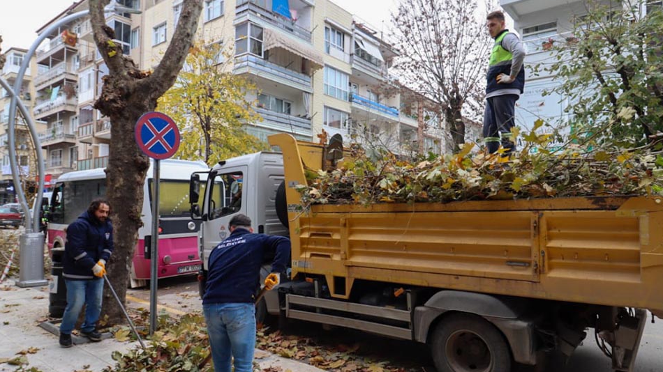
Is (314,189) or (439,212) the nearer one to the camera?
(439,212)

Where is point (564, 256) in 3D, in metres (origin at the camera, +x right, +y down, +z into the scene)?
(1.90, 0.57, 3.55)

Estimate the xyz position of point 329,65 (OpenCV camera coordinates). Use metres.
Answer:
(-0.05, -8.13, 31.34)

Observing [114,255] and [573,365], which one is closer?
[573,365]

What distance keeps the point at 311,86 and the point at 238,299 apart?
89.9 feet

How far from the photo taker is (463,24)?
13.6 m

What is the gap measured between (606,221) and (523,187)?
72 cm

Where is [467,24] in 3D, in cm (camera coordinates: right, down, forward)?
(409, -483, 1358)

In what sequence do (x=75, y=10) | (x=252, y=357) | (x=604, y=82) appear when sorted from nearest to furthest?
(x=252, y=357), (x=604, y=82), (x=75, y=10)

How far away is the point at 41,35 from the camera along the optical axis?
39.3 ft

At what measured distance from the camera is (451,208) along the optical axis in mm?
4204

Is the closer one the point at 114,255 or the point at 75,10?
the point at 114,255

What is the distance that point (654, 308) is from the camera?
120 inches

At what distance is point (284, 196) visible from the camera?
20.9 ft

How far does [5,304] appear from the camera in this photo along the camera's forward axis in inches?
336

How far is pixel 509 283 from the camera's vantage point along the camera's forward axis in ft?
12.5

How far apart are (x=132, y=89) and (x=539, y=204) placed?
5.47m

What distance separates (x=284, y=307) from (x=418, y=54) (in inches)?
410

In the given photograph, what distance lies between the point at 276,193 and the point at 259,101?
72.1 feet

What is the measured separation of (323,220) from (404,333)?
5.22ft

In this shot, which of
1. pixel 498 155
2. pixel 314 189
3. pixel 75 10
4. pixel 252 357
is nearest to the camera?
pixel 252 357

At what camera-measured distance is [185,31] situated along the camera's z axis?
6788 millimetres

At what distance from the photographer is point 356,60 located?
1321 inches
